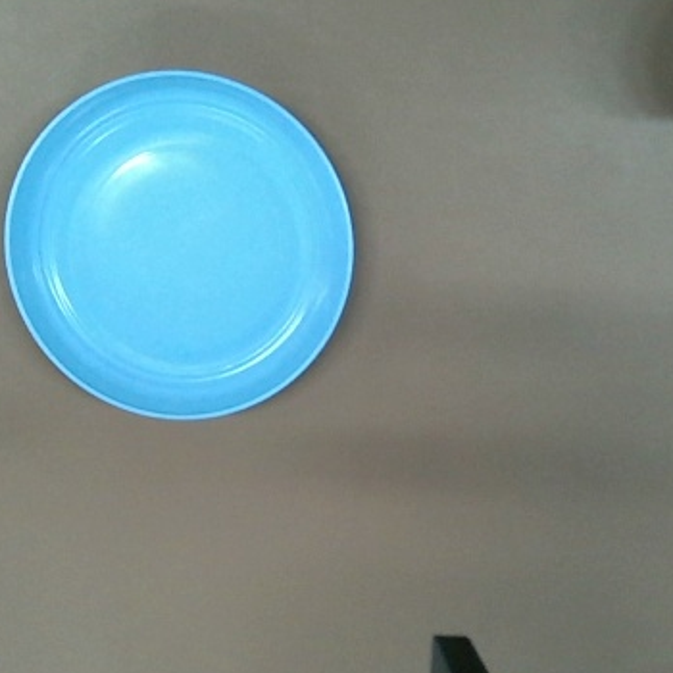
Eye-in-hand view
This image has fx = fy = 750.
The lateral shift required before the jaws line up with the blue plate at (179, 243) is 1.5 inches left.
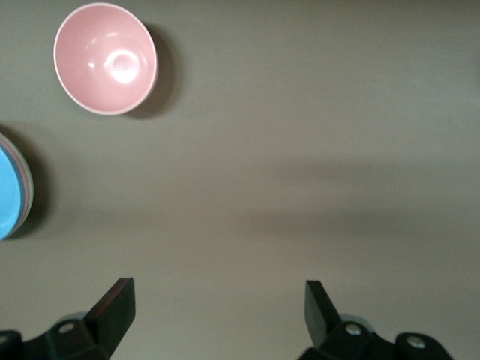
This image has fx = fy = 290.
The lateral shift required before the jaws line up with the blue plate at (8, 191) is 13.6 inches left.
